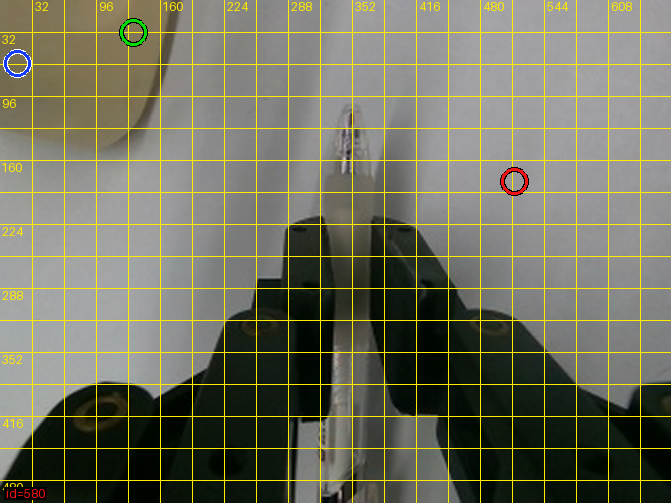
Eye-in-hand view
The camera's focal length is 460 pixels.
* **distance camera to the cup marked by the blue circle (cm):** 9
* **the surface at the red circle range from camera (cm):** 11
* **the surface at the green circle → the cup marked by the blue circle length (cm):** 4
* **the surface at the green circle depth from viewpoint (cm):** 12
